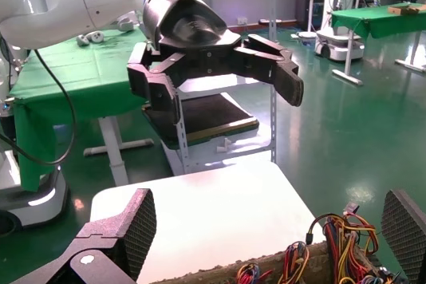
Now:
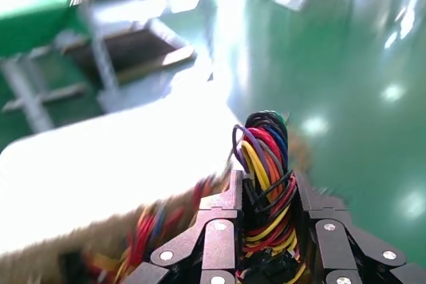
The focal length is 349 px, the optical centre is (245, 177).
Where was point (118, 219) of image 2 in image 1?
[220, 272]
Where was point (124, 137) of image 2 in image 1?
[197, 193]
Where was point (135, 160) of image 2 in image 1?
[206, 215]
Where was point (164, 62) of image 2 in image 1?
[229, 127]
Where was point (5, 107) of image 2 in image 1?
[84, 152]
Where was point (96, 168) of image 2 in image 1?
[172, 219]
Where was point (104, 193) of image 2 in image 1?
[178, 242]
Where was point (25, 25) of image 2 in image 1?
[124, 90]
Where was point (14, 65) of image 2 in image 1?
[108, 121]
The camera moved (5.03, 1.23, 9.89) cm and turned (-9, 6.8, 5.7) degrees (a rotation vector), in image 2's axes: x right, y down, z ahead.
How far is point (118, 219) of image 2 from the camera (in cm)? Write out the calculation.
In image 1: (220, 272)
Lens distortion: small
Corrected for the turn = (220, 272) rotated by (9, -6.8, -5.7) degrees = (186, 220)
Shift in x = 186 - 118 = 68 px
Pixels from centre = 186 - 245 = -59 px
Depth = (focal length × move right - pixels from centre × move ahead) / shift = (349 × 5.03 - (-59) × 9.89) / 68 = (1755.47 - (-583.51)) / 68 = 2338.98 / 68 = 34.4 cm
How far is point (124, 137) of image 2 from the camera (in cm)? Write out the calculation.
In image 1: (197, 193)
Lens distortion: small
Corrected for the turn = (197, 193) rotated by (9, -6.8, -5.7) degrees = (153, 145)
Shift in x = 153 - 124 = 29 px
Pixels from centre = 153 - 245 = -92 px
Depth = (focal length × move right - pixels from centre × move ahead) / shift = (349 × 5.03 - (-92) × 9.89) / 29 = (1755.47 - (-909.88)) / 29 = 2665.35 / 29 = 91.9 cm
